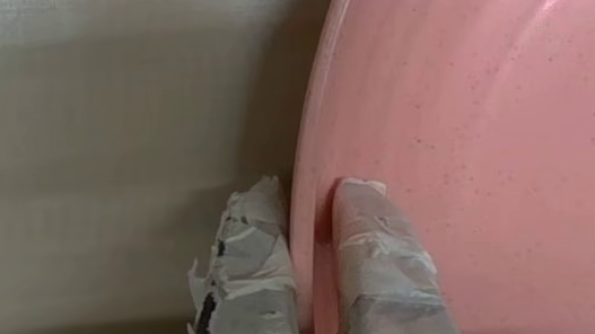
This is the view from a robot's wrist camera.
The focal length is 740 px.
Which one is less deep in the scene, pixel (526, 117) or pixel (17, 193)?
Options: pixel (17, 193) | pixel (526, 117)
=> pixel (17, 193)
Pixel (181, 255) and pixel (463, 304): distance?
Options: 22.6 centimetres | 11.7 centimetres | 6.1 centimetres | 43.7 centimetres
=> 6.1 centimetres
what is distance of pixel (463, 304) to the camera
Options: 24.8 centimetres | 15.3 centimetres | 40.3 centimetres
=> 15.3 centimetres
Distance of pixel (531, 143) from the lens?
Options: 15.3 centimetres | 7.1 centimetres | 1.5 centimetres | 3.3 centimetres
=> 15.3 centimetres
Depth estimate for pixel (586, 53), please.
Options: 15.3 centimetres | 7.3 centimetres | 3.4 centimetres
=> 15.3 centimetres
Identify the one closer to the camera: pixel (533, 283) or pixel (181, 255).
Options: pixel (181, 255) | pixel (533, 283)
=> pixel (181, 255)
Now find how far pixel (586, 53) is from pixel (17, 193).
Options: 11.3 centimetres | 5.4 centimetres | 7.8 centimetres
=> 11.3 centimetres
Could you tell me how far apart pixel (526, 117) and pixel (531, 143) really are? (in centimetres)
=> 0.5 centimetres
